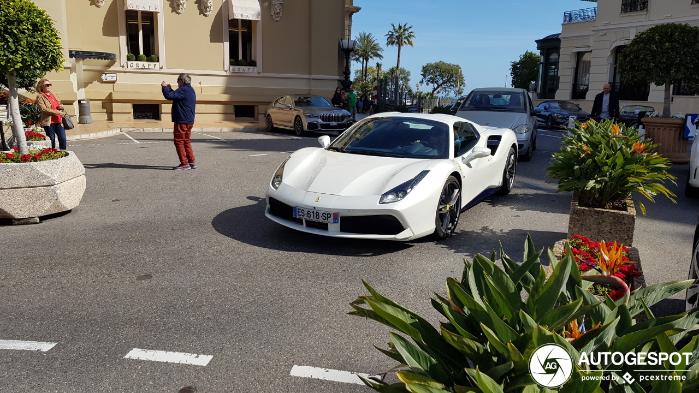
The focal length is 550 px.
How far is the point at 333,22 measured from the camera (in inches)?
1001

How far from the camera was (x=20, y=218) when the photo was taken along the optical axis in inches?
255

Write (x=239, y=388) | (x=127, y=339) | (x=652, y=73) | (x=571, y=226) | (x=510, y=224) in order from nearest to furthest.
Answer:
(x=239, y=388) → (x=127, y=339) → (x=571, y=226) → (x=510, y=224) → (x=652, y=73)

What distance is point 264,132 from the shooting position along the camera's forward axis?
19.7 meters

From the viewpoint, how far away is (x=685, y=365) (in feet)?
5.36

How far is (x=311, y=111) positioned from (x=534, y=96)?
31600mm

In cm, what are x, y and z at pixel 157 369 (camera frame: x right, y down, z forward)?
(-112, 101, 320)

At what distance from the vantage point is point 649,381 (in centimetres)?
167

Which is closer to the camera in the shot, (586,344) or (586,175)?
(586,344)

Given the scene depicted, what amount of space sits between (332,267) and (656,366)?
354 centimetres

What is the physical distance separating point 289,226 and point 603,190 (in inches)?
125

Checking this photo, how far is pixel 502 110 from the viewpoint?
41.2 ft

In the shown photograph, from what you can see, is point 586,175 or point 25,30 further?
point 25,30

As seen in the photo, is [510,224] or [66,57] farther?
[66,57]

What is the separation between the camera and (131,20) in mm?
22344

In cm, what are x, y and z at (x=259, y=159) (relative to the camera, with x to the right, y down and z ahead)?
(-200, -82, 1217)

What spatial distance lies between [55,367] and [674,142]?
12.8 m

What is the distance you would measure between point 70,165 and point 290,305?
4.34m

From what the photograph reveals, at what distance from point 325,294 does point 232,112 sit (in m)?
20.9

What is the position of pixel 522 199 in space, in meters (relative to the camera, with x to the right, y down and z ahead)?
(2.63, 0.05, 8.30)

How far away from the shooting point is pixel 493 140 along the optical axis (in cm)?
804

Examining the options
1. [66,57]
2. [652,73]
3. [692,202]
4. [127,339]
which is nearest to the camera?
[127,339]

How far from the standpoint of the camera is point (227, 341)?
140 inches
